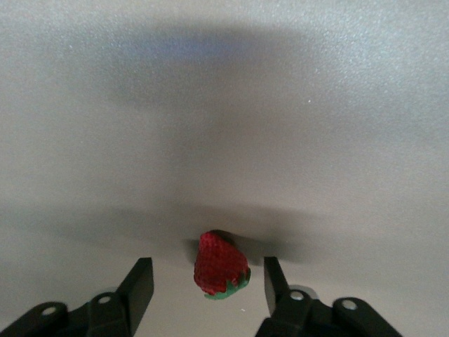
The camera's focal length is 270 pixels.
Operator: What is the distance between the camera and the red strawberry, in m?
Robot: 0.150
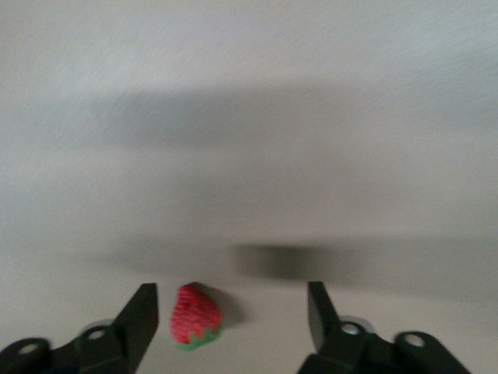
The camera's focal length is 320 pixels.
Operator: What is the distance between the camera and the red strawberry, in m?
Robot: 0.191
